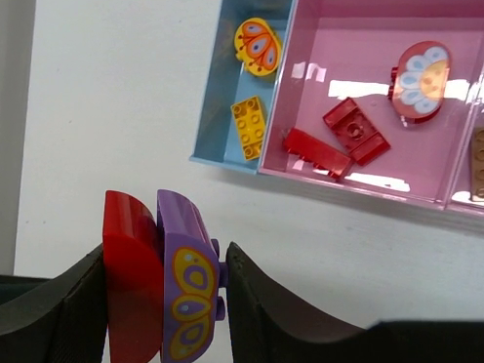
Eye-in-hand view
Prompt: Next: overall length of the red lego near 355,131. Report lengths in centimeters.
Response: Roughly 6.1 cm at its longest.

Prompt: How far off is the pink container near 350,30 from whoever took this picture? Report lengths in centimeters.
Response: That's 37.1 cm.

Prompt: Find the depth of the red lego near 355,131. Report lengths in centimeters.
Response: 36.4 cm from the camera.

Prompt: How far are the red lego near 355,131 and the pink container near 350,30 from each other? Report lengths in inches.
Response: That's roughly 4.0 in.

